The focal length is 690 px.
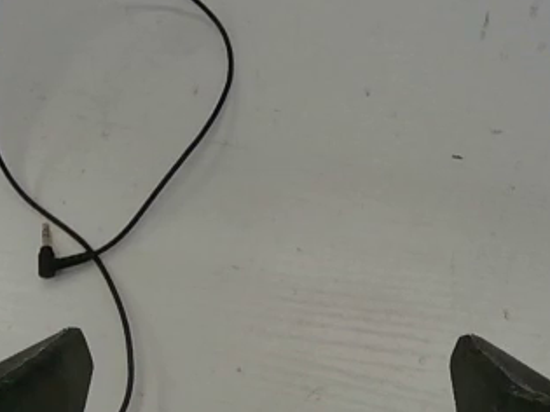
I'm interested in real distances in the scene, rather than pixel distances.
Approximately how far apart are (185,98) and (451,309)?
0.523ft

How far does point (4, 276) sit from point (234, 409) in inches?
4.93

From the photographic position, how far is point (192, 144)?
318 mm

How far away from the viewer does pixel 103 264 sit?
12.31 inches

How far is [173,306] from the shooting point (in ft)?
0.990

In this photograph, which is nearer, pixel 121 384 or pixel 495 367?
pixel 495 367

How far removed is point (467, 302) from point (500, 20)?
0.138m

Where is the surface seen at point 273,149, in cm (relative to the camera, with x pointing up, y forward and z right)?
(2.6, 32.2, -0.1)

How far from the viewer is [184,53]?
0.346 metres

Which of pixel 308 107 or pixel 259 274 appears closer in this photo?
pixel 259 274

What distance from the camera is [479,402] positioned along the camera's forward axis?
12.7cm

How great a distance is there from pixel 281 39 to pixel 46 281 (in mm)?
160

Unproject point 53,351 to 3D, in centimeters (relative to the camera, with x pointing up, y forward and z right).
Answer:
(-2.8, 12.9, -4.2)

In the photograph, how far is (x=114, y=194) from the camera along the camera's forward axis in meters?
0.324

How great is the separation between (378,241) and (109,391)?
0.134 meters

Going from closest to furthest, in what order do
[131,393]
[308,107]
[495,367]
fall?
[495,367], [131,393], [308,107]

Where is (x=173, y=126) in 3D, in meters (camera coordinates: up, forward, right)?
(0.037, 0.332, -0.048)

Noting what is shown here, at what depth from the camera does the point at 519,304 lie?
282 millimetres

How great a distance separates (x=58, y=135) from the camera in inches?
13.35

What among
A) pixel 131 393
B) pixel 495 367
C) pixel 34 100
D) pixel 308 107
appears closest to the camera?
pixel 495 367

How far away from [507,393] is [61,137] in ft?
0.904

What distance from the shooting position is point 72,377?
14.0 centimetres

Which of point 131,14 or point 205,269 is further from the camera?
point 131,14
